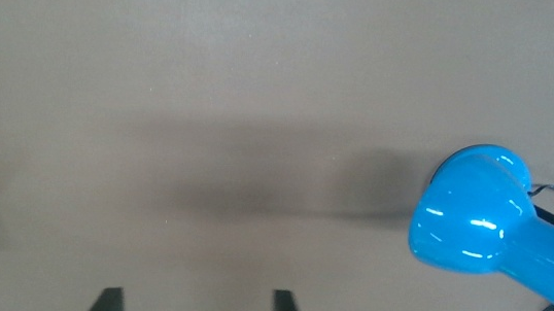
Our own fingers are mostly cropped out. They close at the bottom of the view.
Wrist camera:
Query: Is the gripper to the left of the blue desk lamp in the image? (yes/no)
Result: yes
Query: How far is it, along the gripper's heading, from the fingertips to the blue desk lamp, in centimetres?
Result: 15.6
